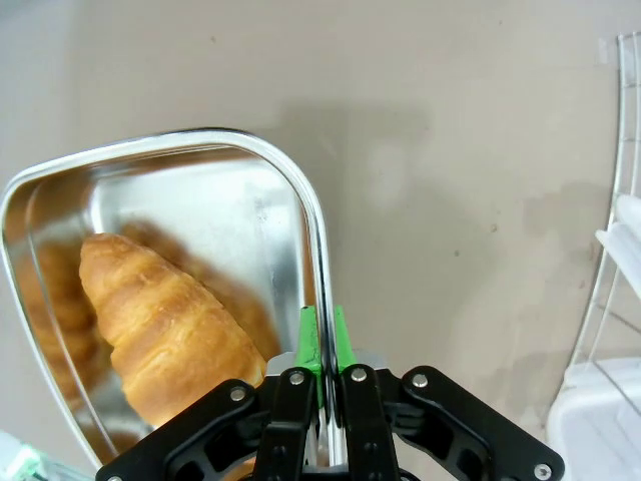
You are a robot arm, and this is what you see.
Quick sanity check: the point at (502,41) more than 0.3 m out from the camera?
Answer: nope
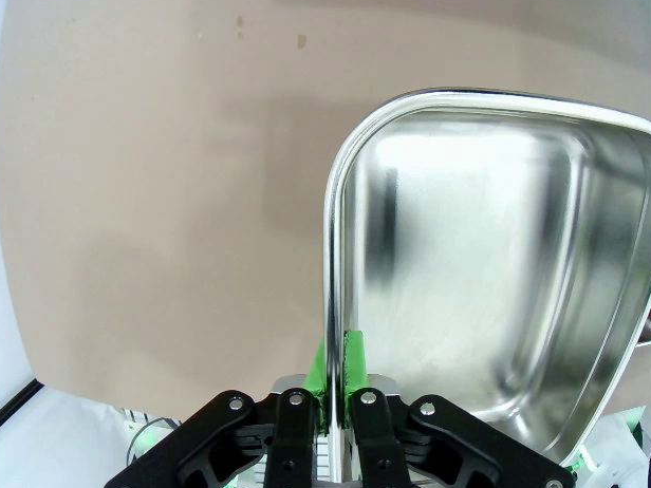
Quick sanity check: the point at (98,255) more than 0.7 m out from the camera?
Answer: nope
